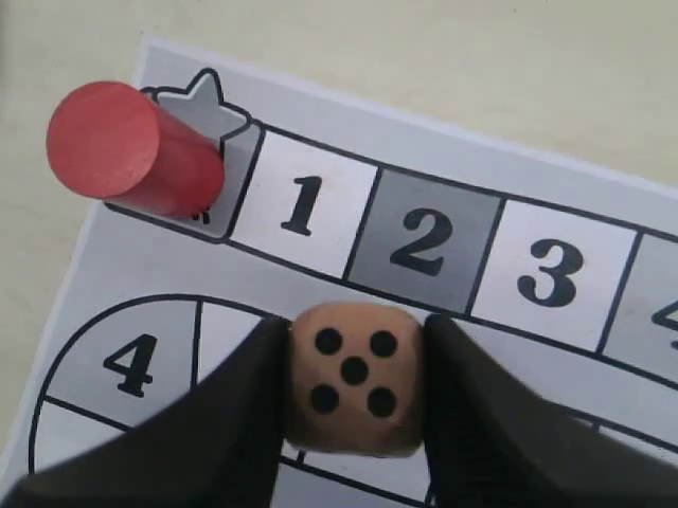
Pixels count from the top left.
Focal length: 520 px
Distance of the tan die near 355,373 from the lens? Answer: Around 0.108 meters
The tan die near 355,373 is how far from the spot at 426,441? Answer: Around 0.023 meters
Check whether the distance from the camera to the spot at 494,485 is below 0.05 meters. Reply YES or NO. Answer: NO
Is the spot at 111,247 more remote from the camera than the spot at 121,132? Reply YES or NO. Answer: YES
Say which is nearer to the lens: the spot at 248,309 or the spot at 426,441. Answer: The spot at 426,441
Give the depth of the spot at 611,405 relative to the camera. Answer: Around 0.179 meters
